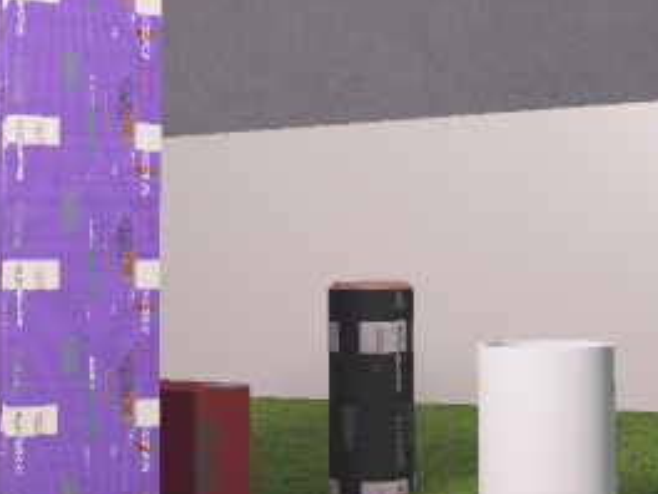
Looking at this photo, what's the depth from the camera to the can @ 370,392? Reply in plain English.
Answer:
Roughly 0.604 m from the viewpoint.
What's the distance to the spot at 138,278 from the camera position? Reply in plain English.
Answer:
The spot at 138,278 sits about 0.415 m away.
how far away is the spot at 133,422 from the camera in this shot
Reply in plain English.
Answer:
It's roughly 0.413 m from the lens.
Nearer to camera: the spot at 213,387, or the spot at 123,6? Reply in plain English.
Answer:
The closer one is the spot at 123,6.
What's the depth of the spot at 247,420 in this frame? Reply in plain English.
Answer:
0.576 m or so.
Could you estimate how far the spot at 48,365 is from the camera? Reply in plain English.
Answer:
It's about 0.402 m away.
